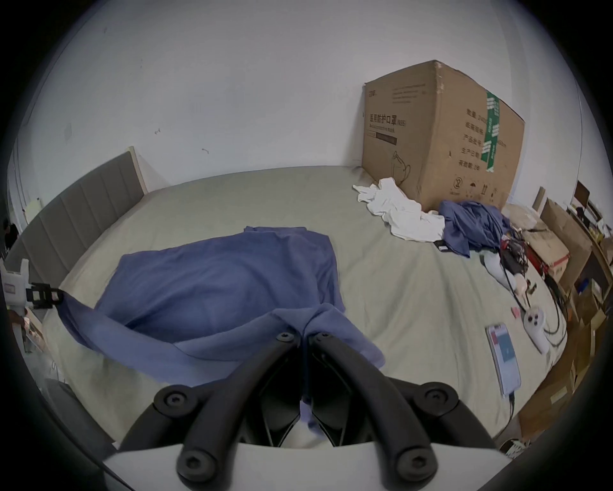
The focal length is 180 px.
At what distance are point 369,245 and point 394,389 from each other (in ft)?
1.276

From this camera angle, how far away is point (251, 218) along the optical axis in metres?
0.521

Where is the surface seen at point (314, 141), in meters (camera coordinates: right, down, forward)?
(0.041, -0.577, 0.902)

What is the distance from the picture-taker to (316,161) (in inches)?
38.34

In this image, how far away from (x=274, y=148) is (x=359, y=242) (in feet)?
2.597

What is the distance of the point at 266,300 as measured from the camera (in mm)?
298

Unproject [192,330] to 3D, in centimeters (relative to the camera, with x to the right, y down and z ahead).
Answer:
(-19.3, 14.3, 24.9)

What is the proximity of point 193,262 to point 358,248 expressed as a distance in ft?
1.263

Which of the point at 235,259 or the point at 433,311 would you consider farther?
the point at 235,259

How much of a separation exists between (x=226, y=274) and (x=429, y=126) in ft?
2.049

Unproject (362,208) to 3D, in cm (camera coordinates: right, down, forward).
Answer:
(17.6, -11.8, 55.2)

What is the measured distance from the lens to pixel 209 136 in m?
0.827

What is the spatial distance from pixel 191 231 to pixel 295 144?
732mm

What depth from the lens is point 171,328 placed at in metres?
0.246

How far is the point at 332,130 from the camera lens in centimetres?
86.5

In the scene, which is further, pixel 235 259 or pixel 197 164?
pixel 197 164

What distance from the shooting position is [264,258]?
35.9cm

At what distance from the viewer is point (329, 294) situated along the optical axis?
0.304m

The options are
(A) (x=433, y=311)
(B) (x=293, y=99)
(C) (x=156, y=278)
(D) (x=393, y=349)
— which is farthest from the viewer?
(B) (x=293, y=99)

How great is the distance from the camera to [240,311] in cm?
28.2

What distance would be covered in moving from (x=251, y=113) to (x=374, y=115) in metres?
0.632

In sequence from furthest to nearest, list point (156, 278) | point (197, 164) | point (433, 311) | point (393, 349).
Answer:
point (197, 164)
point (156, 278)
point (433, 311)
point (393, 349)

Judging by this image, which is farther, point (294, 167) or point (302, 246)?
point (294, 167)
